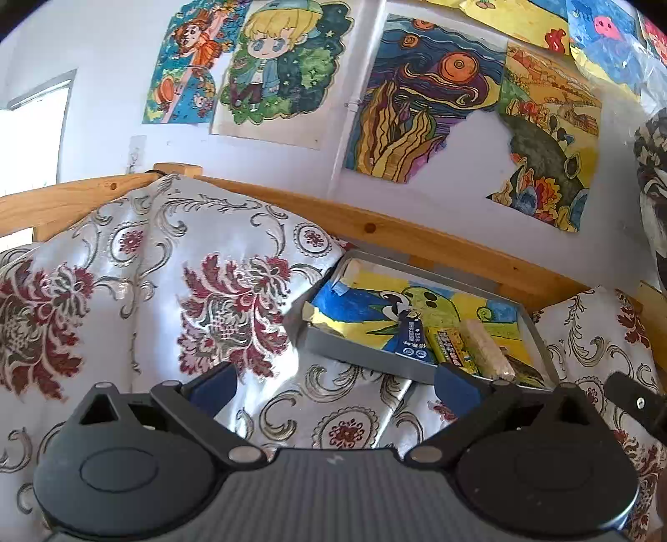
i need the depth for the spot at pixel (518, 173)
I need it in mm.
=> 517
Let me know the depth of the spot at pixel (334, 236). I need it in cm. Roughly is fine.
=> 56
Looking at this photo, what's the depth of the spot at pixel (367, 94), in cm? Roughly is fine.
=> 52
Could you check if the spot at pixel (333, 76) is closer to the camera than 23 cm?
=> no
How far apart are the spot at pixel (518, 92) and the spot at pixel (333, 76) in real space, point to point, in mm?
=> 382
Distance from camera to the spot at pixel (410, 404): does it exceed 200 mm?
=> yes
